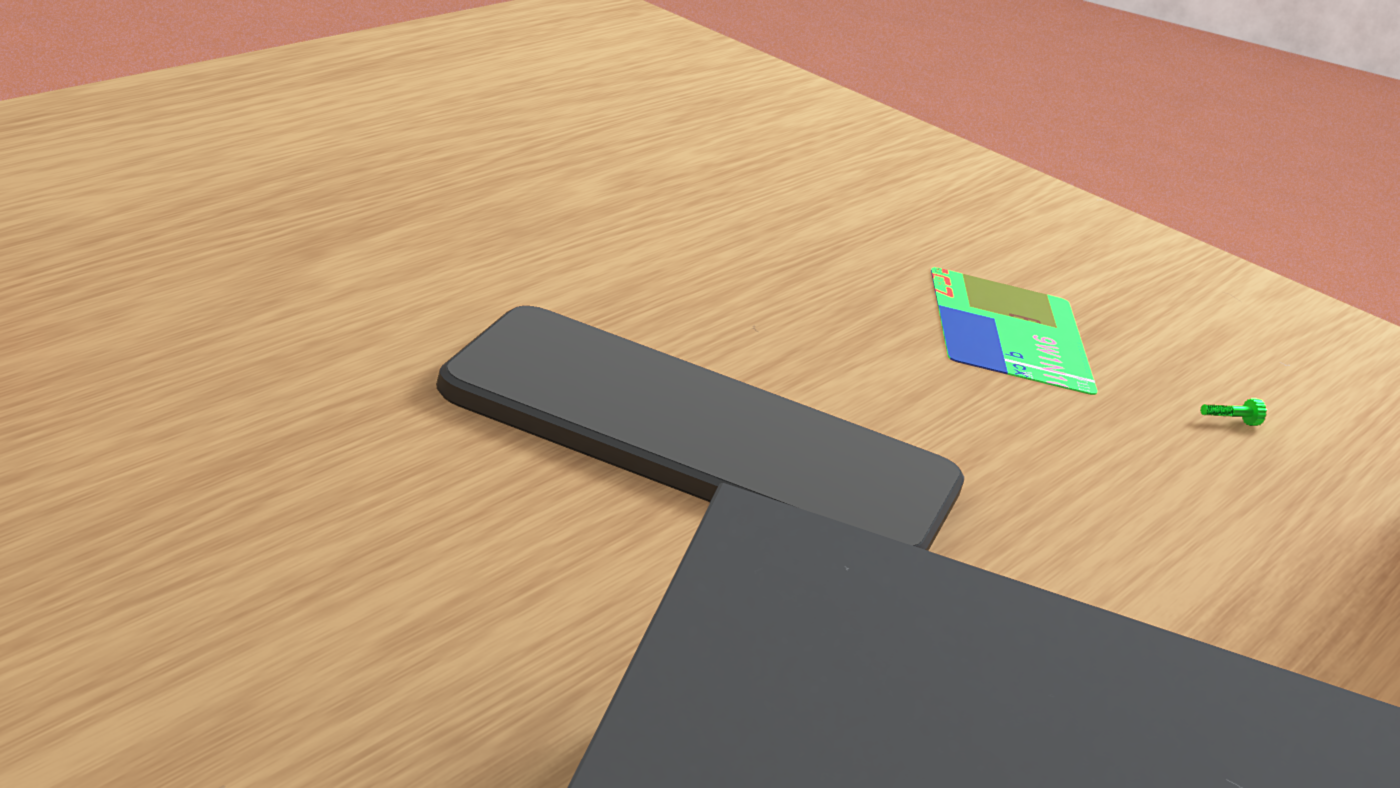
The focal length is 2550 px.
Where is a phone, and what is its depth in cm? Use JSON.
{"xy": [694, 425], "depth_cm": 75.8}
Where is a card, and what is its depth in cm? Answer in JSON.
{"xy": [1011, 331], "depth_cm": 91.6}
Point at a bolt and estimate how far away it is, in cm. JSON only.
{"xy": [1246, 411], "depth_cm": 89.1}
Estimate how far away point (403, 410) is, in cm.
73.7
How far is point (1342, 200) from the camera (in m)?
3.561
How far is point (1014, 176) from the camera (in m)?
1.084
